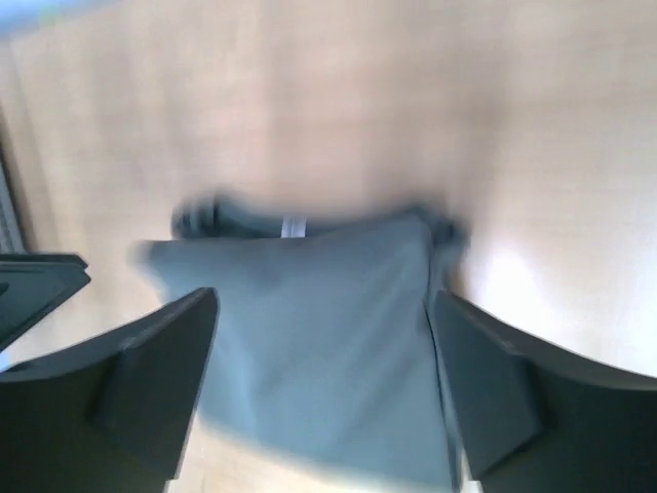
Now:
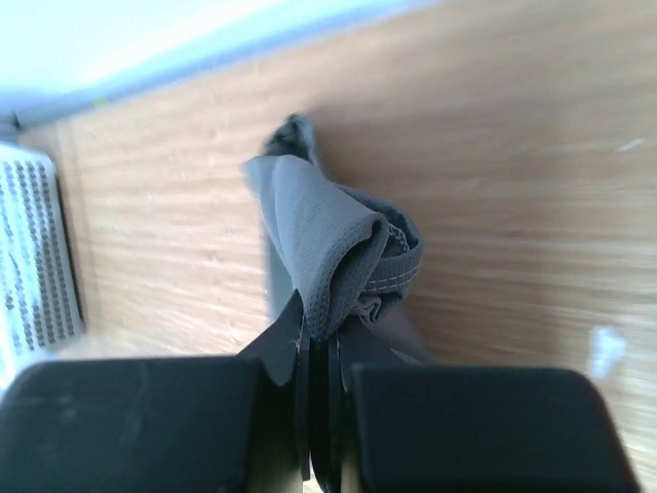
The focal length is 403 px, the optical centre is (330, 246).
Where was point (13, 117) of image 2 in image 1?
out of view
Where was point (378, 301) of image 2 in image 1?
moved
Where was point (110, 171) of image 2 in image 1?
[76, 112]
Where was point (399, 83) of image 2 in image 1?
out of view
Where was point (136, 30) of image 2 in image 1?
out of view
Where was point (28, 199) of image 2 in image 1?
out of view
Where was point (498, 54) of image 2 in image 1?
out of view
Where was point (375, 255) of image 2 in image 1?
moved
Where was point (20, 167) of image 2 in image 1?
out of view
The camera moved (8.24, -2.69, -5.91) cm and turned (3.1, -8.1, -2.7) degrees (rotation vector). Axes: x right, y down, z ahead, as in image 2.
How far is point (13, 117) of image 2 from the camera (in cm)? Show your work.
Same point in image 1: out of view, so can't triangulate
Depth ≈ 64.4 cm
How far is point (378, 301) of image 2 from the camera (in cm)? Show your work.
Same point in image 1: it moved, so can't triangulate
Depth ≈ 13.9 cm
